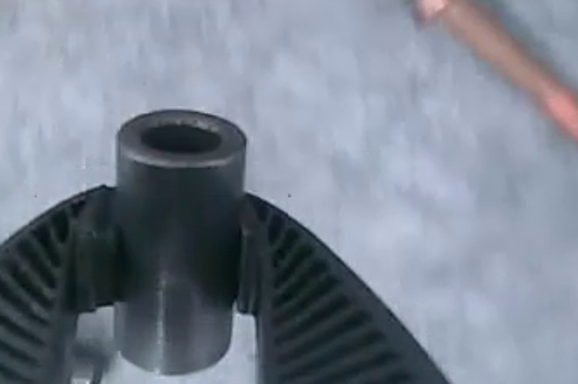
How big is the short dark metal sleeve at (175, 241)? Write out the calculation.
Physical span ≈ 4.2 cm
Opposite edges: (167, 374), (183, 113)
Span in pixels = √((183 − 167)² + (374 − 113)²) = 261 px
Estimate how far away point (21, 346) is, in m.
0.094
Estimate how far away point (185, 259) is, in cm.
11.8
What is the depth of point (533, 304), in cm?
23.2
